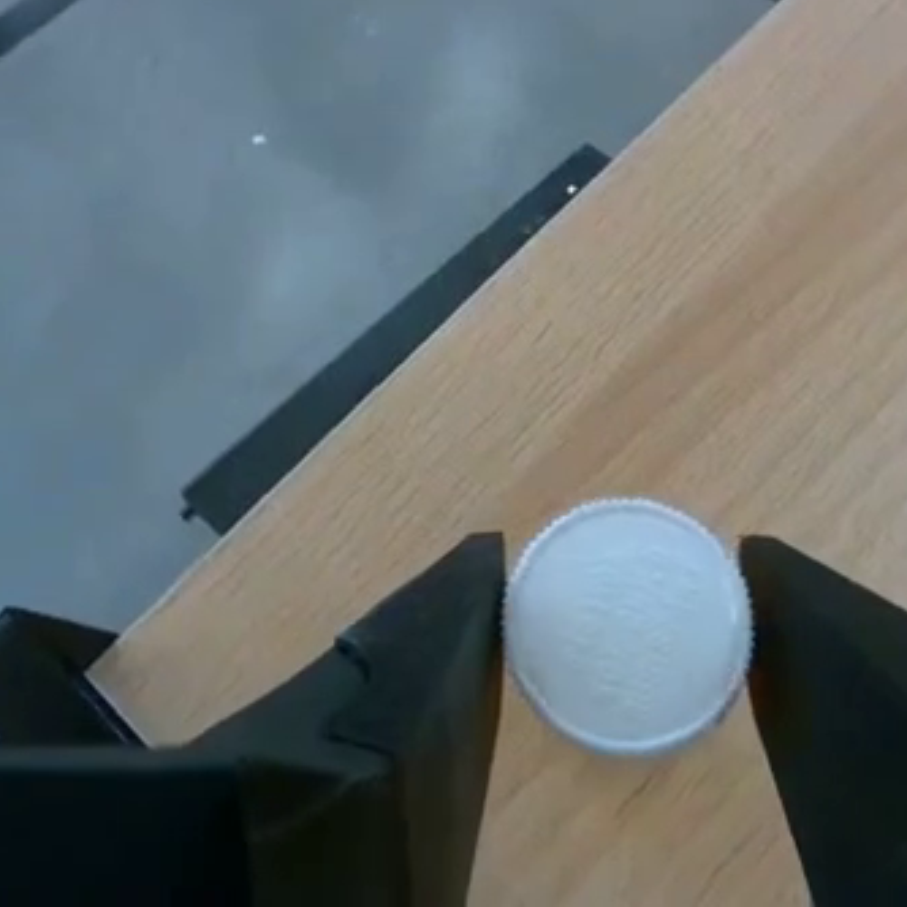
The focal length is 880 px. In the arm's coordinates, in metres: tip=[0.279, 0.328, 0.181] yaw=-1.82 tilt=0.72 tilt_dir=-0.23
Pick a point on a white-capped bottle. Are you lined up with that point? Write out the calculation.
White-capped bottle: at (623, 625)
Where the gripper would land if lowered vertically: (638, 579)
Error right in the picture ≈ -0.003 m
Error up in the picture ≈ -0.009 m
Picture right, in the arm's axes = (cos(yaw), sin(yaw)) = (cos(-1.82), sin(-1.82)) = (-0.247, -0.969)
Picture up, in the arm's axes = (-sin(yaw), cos(yaw)) = (0.969, -0.247)
Move = error right * picture right + error up * picture up = -0.003 * (-0.247, -0.969) + (-0.009) * (0.969, -0.247) = (-0.008, 0.005) m
Goal = tip + move = (0.279, 0.328) + (-0.008, 0.005) = (0.271, 0.333) m
Distance to move = sqrt((-0.008)^2 + 0.005^2) = 0.009 m
Lined up (within 0.02 m)? 0.009 < 0.02, so yes
